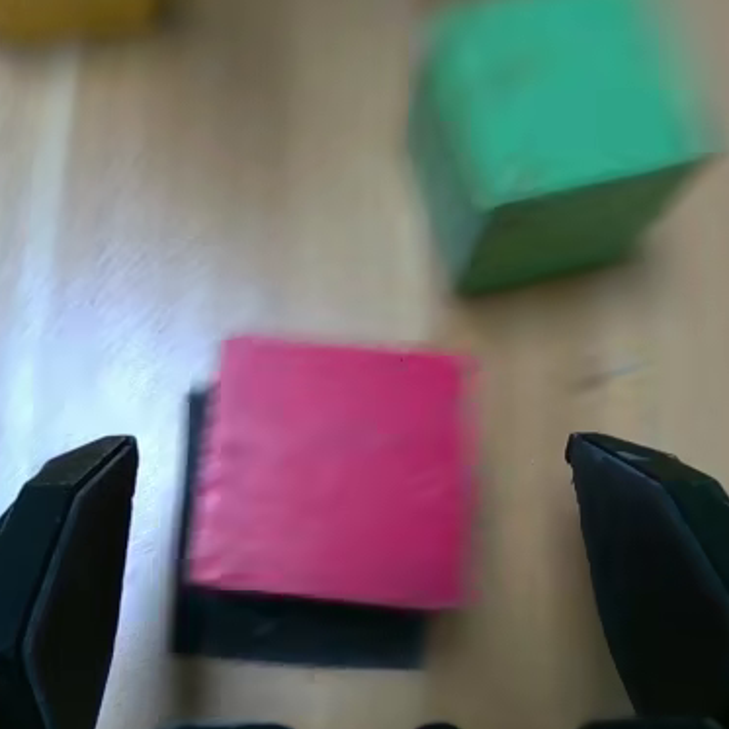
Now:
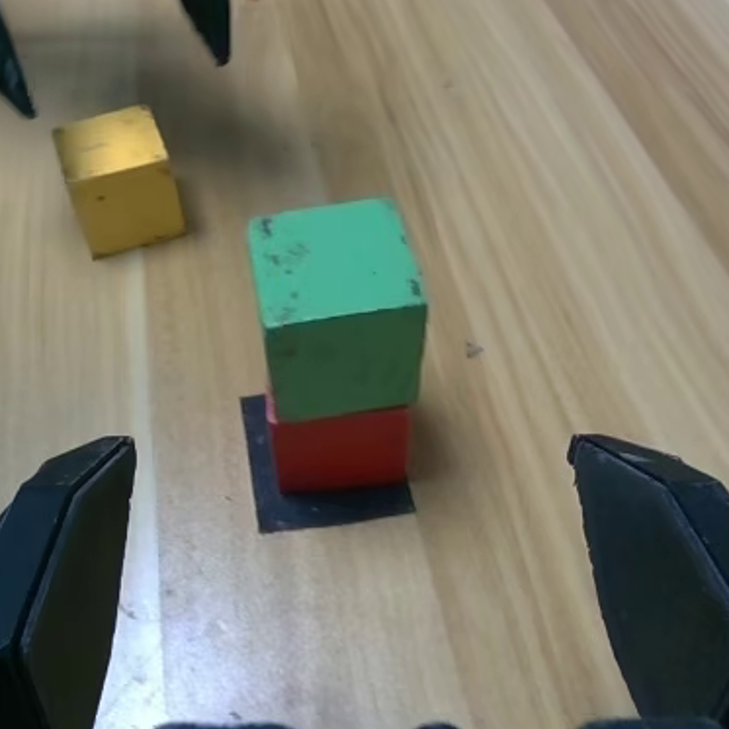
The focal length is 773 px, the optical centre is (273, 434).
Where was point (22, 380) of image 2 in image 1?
out of view
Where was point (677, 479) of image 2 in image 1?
on the gripper
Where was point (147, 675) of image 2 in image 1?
out of view
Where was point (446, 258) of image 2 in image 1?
hidden
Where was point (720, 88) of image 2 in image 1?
out of view
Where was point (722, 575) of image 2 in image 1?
on the gripper
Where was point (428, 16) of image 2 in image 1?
out of view
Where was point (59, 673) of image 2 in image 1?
on the gripper
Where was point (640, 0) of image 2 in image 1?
out of view
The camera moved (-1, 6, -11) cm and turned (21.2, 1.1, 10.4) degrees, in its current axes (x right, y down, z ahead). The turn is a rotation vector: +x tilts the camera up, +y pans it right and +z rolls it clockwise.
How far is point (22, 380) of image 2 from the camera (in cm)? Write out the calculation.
Match in image 1: out of view, so can't triangulate
Depth by eye ≈ 27.8 cm
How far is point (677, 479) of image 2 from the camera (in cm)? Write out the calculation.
Match in image 1: it moves with the camera, so can't triangulate
Depth by eye ≈ 9.7 cm
